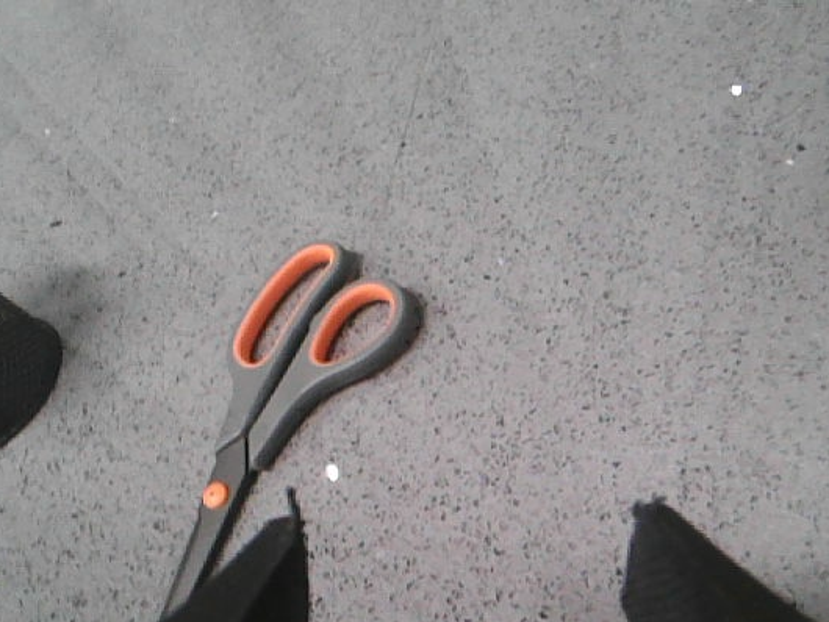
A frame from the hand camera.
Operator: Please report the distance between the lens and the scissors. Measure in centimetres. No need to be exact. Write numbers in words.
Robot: Thirty-one centimetres.
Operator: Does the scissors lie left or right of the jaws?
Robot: Left.
